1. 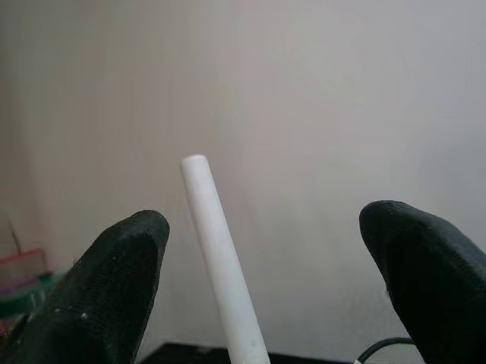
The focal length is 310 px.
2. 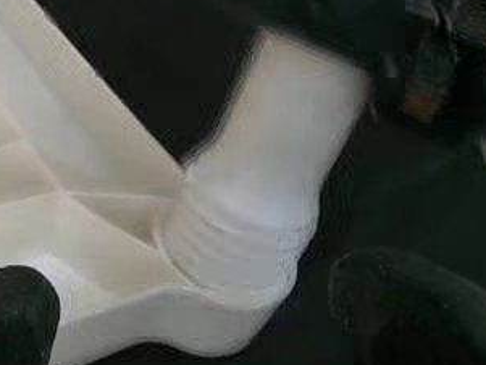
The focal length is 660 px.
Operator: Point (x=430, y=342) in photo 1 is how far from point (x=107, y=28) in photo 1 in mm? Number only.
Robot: 913
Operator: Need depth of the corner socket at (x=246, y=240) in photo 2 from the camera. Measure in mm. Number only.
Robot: 240
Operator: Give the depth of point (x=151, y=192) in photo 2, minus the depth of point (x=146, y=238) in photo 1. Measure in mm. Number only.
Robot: 213
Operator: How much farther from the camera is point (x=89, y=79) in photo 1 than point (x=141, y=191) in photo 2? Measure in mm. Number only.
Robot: 493
